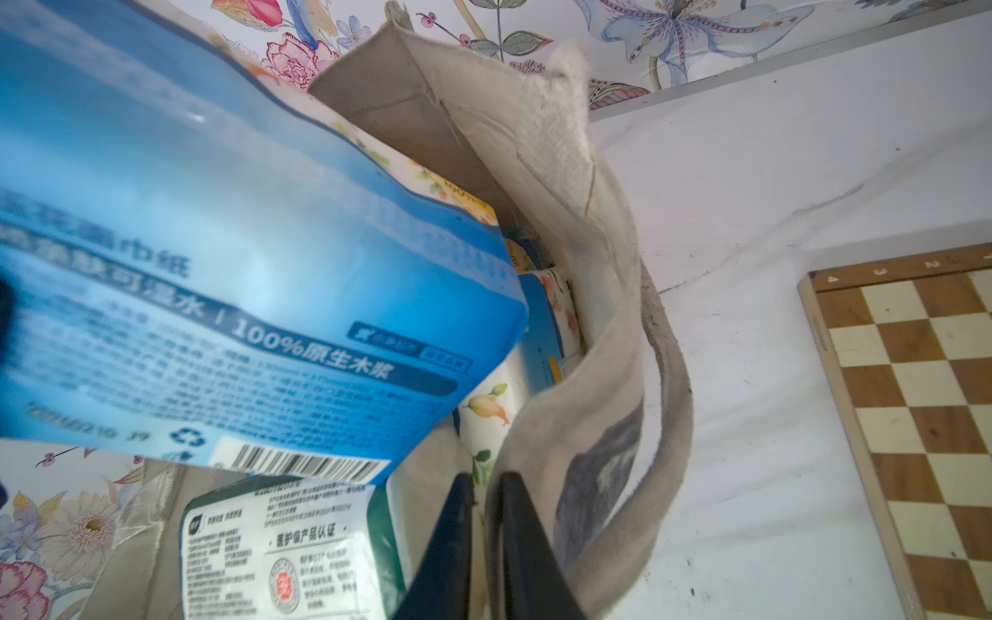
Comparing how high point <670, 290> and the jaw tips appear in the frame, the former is higher.
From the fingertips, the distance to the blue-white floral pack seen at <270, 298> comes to 72 mm.
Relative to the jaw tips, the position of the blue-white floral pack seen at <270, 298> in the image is higher.
